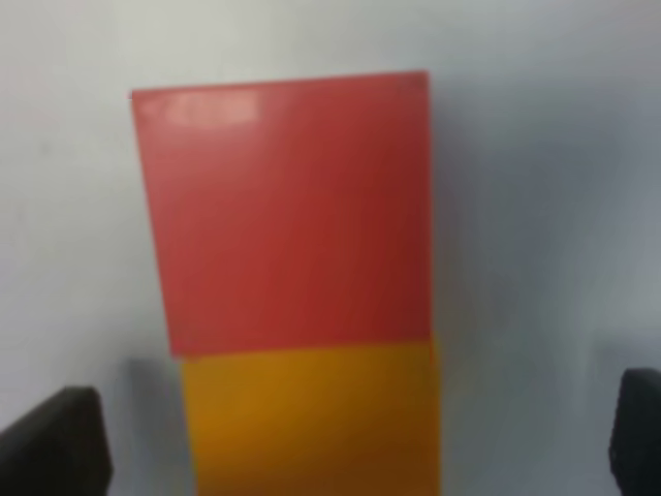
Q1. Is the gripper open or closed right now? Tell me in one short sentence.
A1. The gripper is open.

Q2. How much greater is the camera distance to the surface at column 536, row 21 than to the surface at column 326, row 290?
A2. approximately 2.6 cm

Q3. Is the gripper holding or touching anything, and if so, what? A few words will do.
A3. Nothing

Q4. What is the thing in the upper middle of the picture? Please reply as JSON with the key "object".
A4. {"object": "red block"}

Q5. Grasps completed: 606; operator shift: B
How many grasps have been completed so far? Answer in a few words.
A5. 606 grasps

Q6. Tell me how far it is between the surface at column 566, row 86 and the red block seen at column 289, row 217.
A6. approximately 7.1 cm

